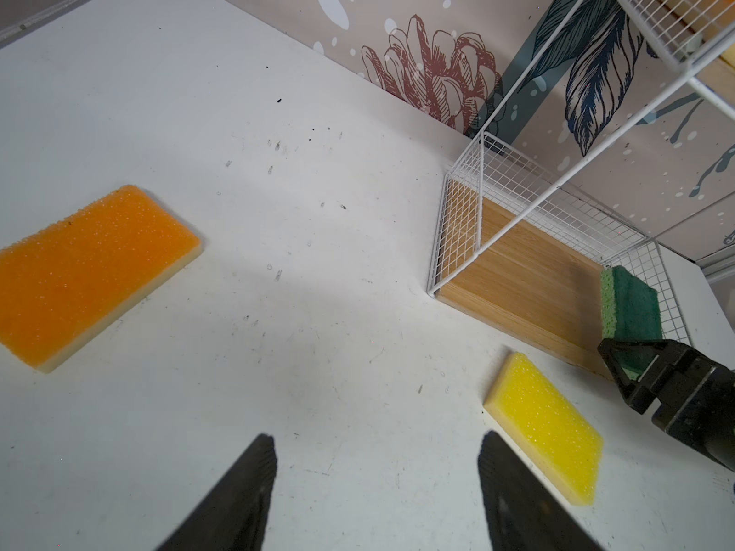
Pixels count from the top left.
quick one: does the green sponge seen at [630, 303] move right or left to get to the orange sponge seen at [51, 289]? Return JSON. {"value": "left"}
Answer right or left: which side of the yellow sponge seen at [535, 414] is the gripper on in the image? Return JSON. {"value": "left"}
In the camera image, is the orange sponge seen at [51, 289] up or down from the yellow sponge seen at [535, 414]? Return JSON. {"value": "up"}
